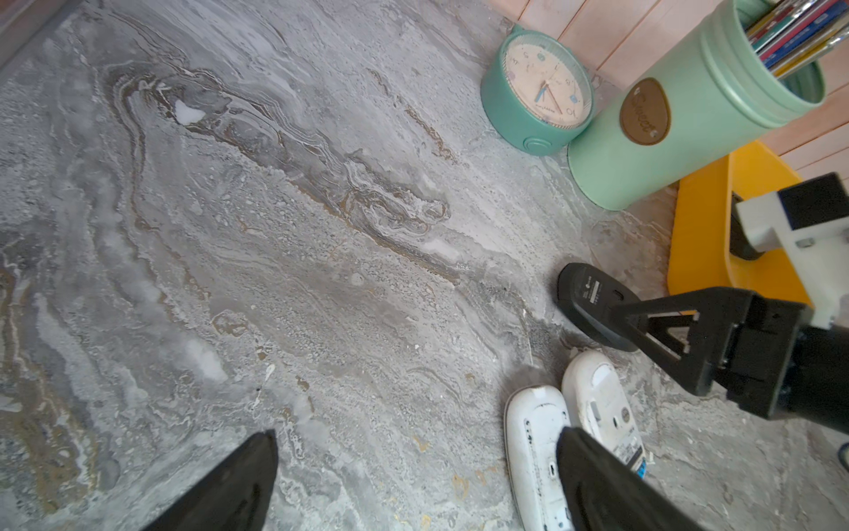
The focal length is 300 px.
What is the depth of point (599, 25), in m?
0.394
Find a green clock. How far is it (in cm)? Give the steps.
Location: (537, 100)
Endpoints: (493, 61), (583, 130)
Size in the image = √((583 − 493)² + (130 − 61)²) = 113 px
Actual size ≈ 11.2 cm
Distance = focal length × actual size / size in the image = 300 × 11.2 / 113 = 29.7 cm
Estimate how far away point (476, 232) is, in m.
0.282
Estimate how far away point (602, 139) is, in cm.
30.0
